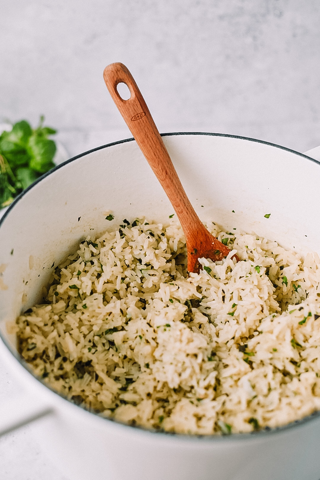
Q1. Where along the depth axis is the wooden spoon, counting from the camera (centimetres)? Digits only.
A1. 66.1

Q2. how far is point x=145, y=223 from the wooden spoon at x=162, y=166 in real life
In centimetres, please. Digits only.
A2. 8.1

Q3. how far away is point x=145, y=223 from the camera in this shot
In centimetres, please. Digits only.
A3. 71.9

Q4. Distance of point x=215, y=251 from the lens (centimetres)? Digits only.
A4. 69.5

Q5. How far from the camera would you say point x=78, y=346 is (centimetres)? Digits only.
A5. 60.1

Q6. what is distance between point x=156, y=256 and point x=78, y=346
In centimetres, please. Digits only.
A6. 13.3

